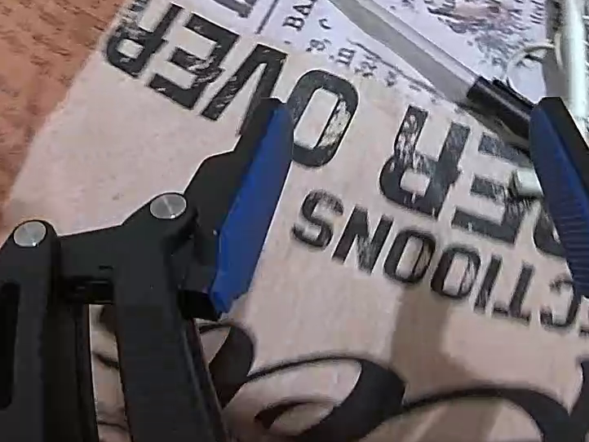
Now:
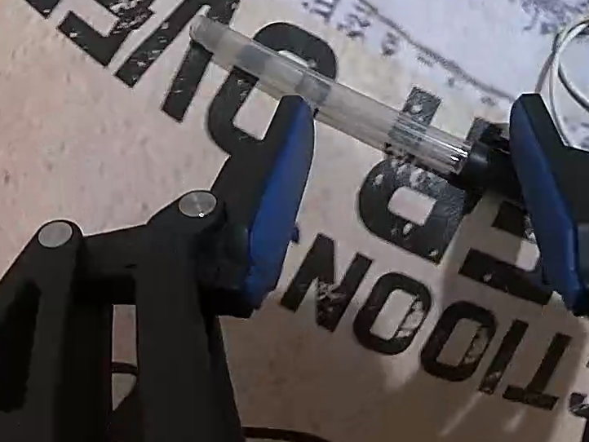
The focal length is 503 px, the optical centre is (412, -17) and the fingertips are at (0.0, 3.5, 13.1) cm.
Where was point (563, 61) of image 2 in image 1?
[510, 81]
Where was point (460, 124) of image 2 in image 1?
[441, 128]
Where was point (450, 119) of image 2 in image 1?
[435, 125]
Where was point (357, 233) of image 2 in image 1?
[381, 203]
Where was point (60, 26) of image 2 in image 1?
[149, 84]
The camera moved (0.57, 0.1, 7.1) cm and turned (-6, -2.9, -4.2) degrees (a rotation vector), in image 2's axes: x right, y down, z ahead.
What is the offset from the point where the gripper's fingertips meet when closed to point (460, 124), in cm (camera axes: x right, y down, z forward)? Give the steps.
Same point in image 1: (441, 128)
Lens distortion: small
Corrected for the turn = (441, 128) rotated by (6, 2.9, 4.2) degrees = (457, 75)
Disparity in y = 75 - 124 = -49 px
Pixels from centre = 75 - (-17) = 92 px
Depth = (focal length * move down - pixels from centre * move ahead) / disparity = (503 * 0.1 - 92 * 7.1) / (-49) = (50.3 - 653.2) / (-49) = -602.9 / (-49) = 12.3 cm
Right of the camera: about 1.2 cm
Down from the camera: about 3.6 cm
Offset = (right, down, depth) - fingertips = (1.2, 3.6, 12.3) - (0.0, 3.5, 13.1) = (1.2, 0.1, -0.8) cm
Would the fingertips close on that exact spot? yes
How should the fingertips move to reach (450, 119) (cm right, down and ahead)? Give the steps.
Same point in image 1: (435, 125)
Lens distortion: small
Corrected for the turn = (435, 125) rotated by (6, 2.9, 4.2) degrees = (451, 72)
Disparity in y = 72 - 119 = -47 px
Pixels from centre = 72 - (-17) = 89 px
Depth = (focal length * move down - pixels from centre * move ahead) / disparity = (503 * 0.1 - 89 * 7.1) / (-47) = (50.3 - 631.9) / (-47) = -581.6 / (-47) = 12.4 cm
Right of the camera: about 1.0 cm
Down from the camera: about 3.5 cm
Offset = (right, down, depth) - fingertips = (1.0, 3.5, 12.4) - (0.0, 3.5, 13.1) = (1.0, 0.0, -0.7) cm
Would the fingertips close on that exact spot? yes
